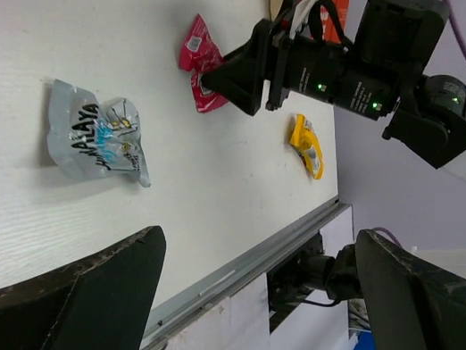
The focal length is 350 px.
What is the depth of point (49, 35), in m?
0.27
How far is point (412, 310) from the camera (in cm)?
8.9
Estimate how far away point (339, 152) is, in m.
0.84
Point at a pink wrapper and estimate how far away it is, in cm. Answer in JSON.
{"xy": [198, 68], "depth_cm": 39.4}
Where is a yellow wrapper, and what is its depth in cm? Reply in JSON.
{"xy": [303, 144], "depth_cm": 59.6}
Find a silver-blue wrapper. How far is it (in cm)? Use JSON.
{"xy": [95, 140], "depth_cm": 29.4}
